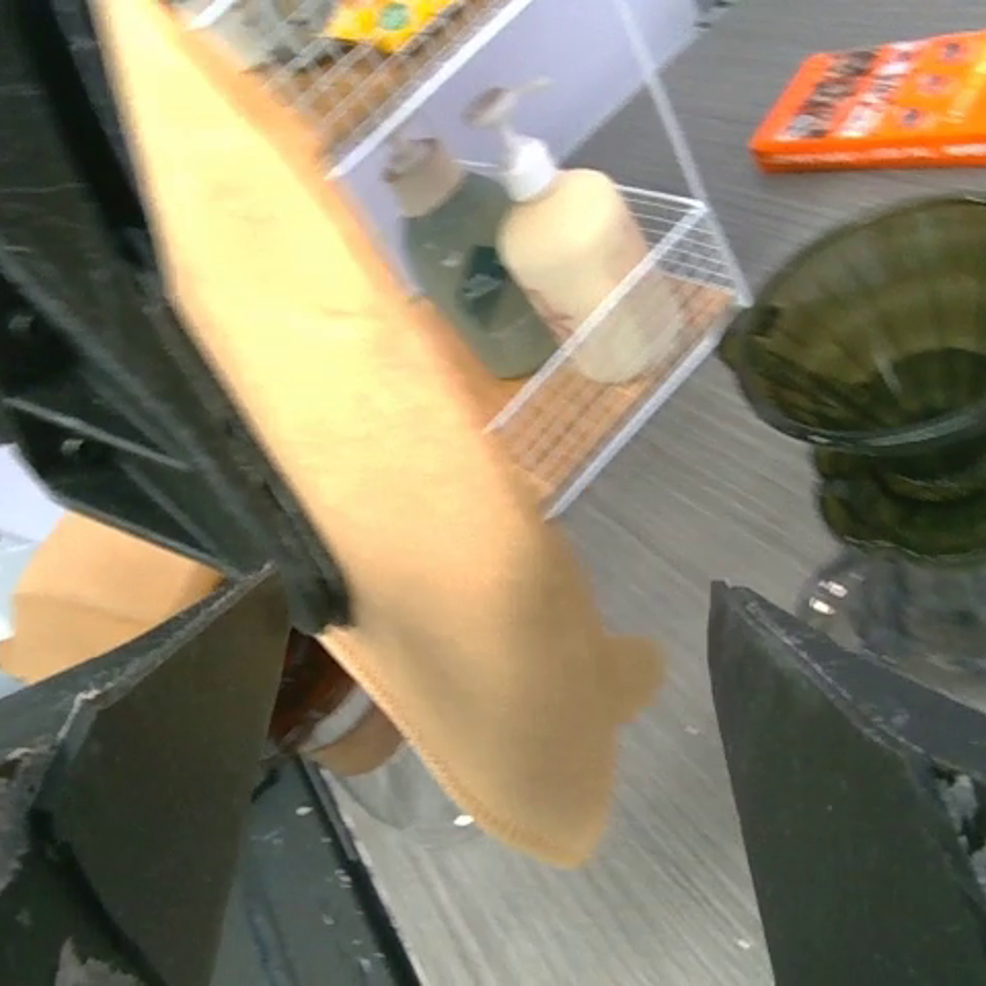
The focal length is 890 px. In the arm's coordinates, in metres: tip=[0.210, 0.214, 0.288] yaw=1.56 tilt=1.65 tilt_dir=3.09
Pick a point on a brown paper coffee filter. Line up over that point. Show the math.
Brown paper coffee filter: at (475, 648)
Spot straight below the gripper: (513, 622)
Error right in the image ≈ -0.009 m
Error up in the image ≈ -0.002 m
Image right, in the arm's axes = (cos(yaw), sin(yaw)) = (cos(1.56), sin(1.56)) = (0.011, 1.000)
Image up, in the arm's axes = (-sin(yaw), cos(yaw)) = (-1.000, 0.011)
Move = error right · image right + error up · image up = -0.009 · (0.011, 1.000) + (-0.002) · (-1.000, 0.011) = (0.002, -0.009) m
Goal = tip + move = (0.210, 0.214) + (0.002, -0.009) = (0.212, 0.205) m
Distance to move = √(0.002² + (-0.009)²) = 0.009 m
Already lined up (within 0.02 m)? 0.009 < 0.02, so yes
